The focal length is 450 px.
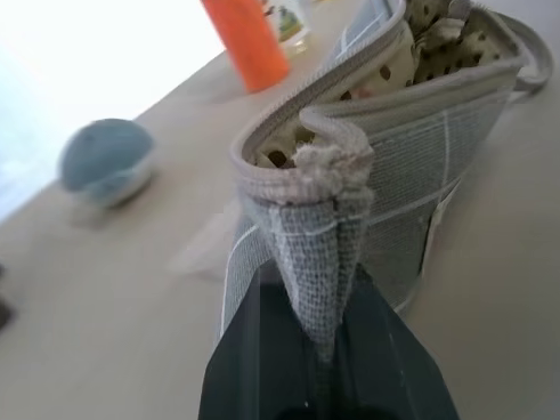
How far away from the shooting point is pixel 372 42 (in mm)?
119

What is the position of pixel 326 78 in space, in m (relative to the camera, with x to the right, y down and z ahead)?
(0.011, -0.031, 0.108)

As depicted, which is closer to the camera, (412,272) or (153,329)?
(412,272)

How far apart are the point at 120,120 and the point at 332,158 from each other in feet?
1.21

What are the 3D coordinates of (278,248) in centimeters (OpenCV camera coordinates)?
(0.0, 0.5, 6.3)

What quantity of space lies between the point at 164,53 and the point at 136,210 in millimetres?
573

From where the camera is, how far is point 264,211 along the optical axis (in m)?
0.06

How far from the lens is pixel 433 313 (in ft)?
0.48

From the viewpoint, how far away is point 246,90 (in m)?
0.48

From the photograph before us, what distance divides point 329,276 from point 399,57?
8.6 cm

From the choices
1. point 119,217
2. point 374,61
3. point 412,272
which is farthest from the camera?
point 119,217

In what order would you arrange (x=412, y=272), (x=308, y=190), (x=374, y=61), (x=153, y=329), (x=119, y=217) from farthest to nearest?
1. (x=119, y=217)
2. (x=153, y=329)
3. (x=412, y=272)
4. (x=374, y=61)
5. (x=308, y=190)

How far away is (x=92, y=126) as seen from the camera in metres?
0.39

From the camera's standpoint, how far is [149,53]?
2.687 ft

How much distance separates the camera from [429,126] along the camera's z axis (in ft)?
0.40

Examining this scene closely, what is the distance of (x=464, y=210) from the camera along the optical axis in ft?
0.59

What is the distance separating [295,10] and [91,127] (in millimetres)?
245

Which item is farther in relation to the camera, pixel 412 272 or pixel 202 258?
pixel 202 258

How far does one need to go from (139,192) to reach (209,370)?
0.34 m

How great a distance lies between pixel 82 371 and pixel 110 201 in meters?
0.19

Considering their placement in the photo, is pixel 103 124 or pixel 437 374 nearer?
pixel 437 374

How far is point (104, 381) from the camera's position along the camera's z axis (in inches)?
7.71

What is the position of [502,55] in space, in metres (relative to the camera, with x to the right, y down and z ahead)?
(0.081, -0.057, 0.170)
